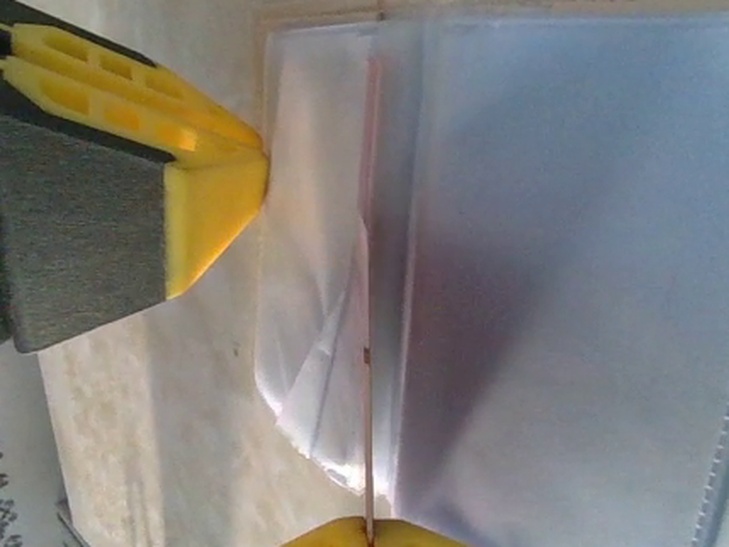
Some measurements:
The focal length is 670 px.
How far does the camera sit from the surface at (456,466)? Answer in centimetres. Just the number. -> 13.7
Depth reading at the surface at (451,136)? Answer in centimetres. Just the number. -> 12.7
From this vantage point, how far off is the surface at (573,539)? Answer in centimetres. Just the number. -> 11.5
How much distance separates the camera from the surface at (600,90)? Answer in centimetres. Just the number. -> 10.4
